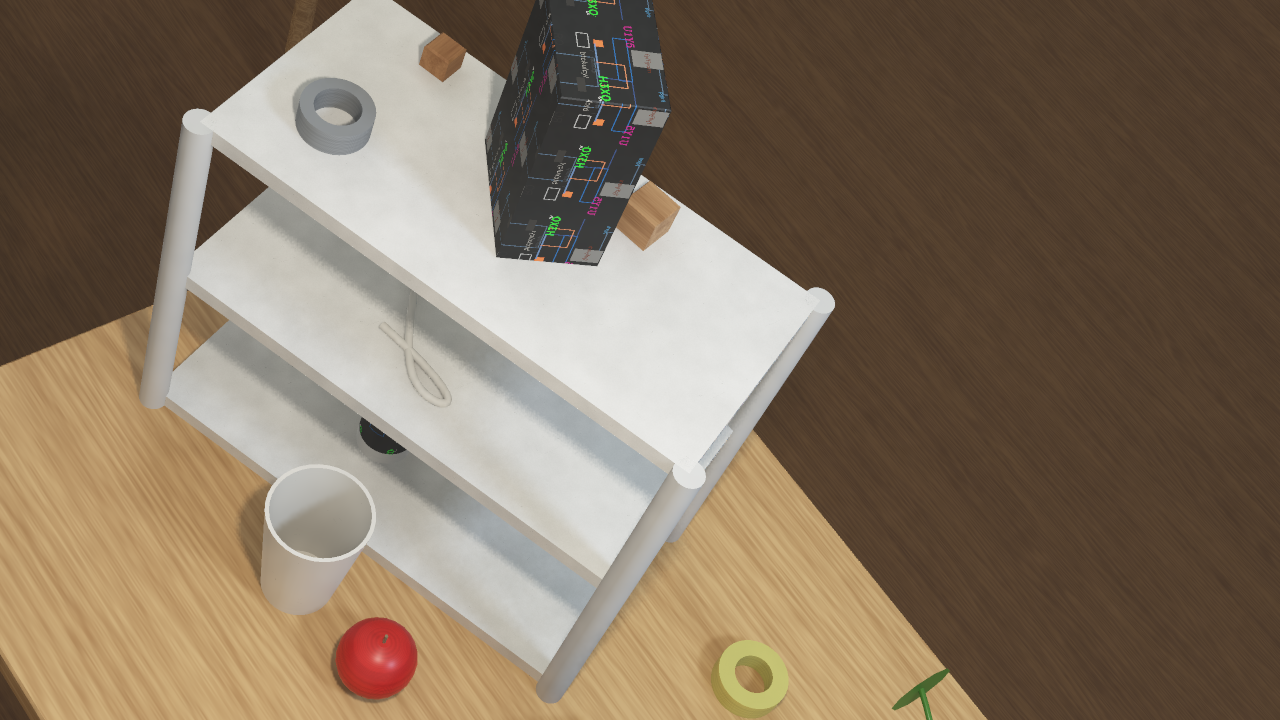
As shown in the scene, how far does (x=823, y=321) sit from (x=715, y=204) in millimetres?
1439

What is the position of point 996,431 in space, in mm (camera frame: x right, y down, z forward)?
(512, 103, 2590)

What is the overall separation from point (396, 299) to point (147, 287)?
105.7 cm

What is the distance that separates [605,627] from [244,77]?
148.0cm

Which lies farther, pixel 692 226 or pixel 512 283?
pixel 692 226

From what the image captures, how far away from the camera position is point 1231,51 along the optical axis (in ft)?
10.730

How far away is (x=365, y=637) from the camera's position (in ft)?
4.287

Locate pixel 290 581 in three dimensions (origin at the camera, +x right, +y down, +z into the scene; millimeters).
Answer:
(-253, 160, 1304)

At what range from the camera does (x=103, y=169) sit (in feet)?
7.775

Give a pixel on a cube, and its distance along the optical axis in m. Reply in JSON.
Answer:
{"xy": [647, 215], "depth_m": 1.197}

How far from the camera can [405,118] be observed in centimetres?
121.8

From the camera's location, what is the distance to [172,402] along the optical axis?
1.413 m

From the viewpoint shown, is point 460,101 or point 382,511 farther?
point 382,511

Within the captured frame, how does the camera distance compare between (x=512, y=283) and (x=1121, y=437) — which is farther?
(x=1121, y=437)

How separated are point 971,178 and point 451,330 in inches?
66.89

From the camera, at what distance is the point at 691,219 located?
1.246m

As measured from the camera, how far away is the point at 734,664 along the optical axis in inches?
56.20

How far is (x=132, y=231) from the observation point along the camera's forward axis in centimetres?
233.0
